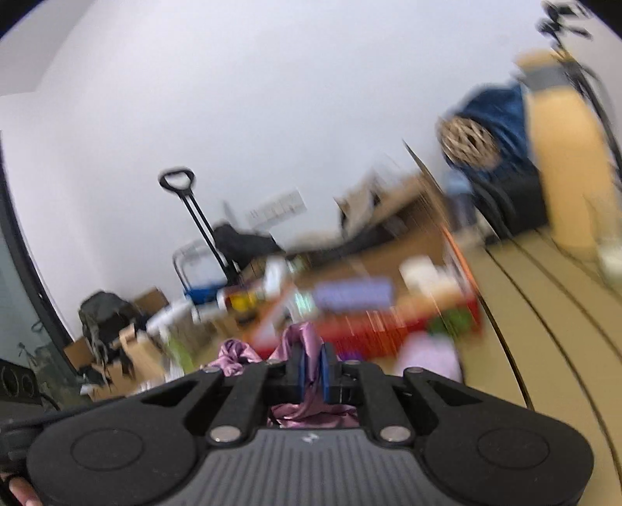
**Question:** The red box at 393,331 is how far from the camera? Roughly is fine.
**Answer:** 32 cm

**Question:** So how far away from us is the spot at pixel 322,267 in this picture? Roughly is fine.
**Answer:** 66 cm

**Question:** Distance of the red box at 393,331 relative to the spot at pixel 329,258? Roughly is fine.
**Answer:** 35 cm

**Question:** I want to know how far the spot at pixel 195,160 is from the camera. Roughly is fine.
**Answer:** 114 cm

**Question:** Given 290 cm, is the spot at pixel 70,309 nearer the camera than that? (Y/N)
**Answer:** Y

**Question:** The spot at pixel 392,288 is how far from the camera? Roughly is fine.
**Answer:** 48 cm

